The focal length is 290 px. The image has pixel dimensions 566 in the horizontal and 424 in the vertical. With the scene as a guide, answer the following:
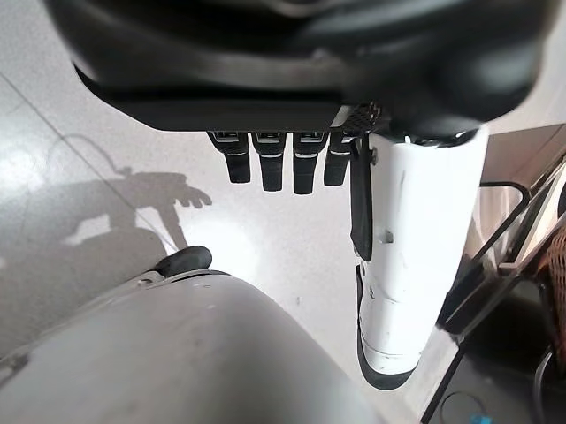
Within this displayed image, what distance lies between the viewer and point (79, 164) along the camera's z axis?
0.495 m

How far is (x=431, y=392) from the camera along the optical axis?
2.969ft

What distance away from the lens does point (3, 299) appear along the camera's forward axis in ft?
1.490

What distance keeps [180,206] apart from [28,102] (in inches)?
11.47

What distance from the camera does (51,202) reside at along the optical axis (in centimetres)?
47.9

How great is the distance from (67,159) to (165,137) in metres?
0.163

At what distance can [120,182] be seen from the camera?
0.518m

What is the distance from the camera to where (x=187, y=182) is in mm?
559

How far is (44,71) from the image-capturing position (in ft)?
1.603

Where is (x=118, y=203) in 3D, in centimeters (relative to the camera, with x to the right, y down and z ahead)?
(-30.9, -0.8, 51.6)

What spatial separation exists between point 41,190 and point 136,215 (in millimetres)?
148

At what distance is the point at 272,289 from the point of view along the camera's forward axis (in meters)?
0.615

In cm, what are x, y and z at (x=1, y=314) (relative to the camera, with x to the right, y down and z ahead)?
(-46.1, 17.1, 45.3)

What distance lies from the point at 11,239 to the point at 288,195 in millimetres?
484

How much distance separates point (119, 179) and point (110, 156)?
45 millimetres

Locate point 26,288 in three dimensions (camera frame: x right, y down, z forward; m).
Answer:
(-0.432, 0.132, 0.466)

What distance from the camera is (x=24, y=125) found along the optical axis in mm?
466

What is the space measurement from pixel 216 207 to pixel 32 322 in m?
0.353
